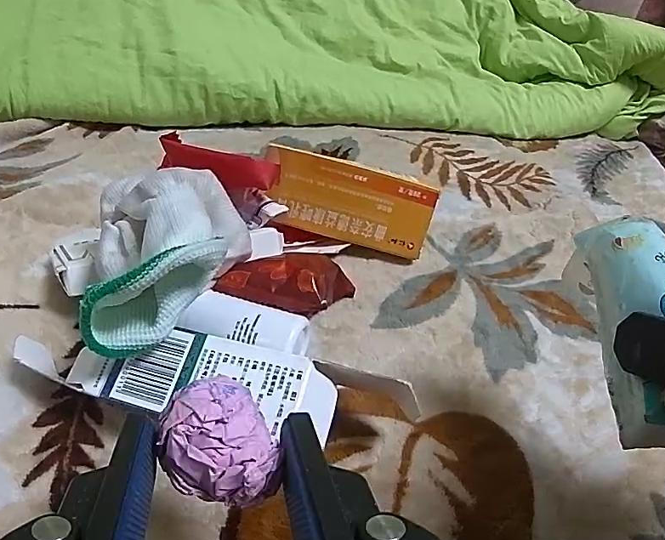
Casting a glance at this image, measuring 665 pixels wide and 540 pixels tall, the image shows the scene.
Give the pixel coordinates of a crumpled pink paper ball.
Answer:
[220, 444]

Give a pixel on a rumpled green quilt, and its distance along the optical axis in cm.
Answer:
[189, 0], 47.8 cm

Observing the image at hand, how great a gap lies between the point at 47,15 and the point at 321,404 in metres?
0.465

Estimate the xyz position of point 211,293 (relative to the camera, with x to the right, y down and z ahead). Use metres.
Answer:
(-0.053, 0.010, 0.224)

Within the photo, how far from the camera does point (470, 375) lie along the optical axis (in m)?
0.245

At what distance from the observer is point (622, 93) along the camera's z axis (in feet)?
2.135

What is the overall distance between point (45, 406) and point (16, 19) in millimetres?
419

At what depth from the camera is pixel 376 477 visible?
0.612 ft

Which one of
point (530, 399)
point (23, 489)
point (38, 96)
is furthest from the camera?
point (38, 96)

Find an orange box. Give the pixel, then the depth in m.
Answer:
[350,204], 0.300 m

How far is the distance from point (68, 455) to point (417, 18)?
0.636 m

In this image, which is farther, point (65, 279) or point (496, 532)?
point (65, 279)

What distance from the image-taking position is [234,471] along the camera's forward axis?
101mm

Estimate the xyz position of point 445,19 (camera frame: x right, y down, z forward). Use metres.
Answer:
(0.163, -0.328, 0.632)

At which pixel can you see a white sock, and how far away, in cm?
(155, 264), 15.1 cm

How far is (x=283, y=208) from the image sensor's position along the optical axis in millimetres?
274

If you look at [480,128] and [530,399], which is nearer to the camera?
[530,399]

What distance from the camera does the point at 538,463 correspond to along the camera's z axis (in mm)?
200

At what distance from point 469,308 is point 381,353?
0.232 ft

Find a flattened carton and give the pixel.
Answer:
[212, 366]

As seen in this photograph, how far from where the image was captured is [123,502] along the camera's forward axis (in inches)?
3.14

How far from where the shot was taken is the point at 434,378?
240 millimetres
